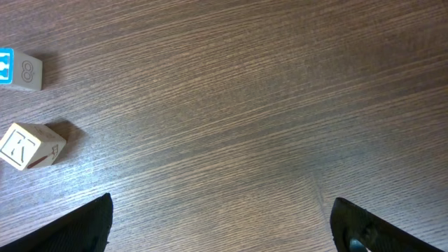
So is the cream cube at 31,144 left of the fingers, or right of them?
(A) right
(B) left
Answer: (B)
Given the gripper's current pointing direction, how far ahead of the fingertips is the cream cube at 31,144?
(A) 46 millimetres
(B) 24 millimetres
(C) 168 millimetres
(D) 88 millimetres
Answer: (D)
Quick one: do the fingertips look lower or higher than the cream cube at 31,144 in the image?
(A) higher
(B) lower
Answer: (B)
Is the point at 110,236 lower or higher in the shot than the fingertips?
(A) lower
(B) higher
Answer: (A)
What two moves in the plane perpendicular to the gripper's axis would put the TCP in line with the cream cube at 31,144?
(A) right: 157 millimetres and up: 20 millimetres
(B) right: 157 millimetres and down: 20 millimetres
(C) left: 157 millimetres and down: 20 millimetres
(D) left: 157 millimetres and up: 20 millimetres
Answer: (C)
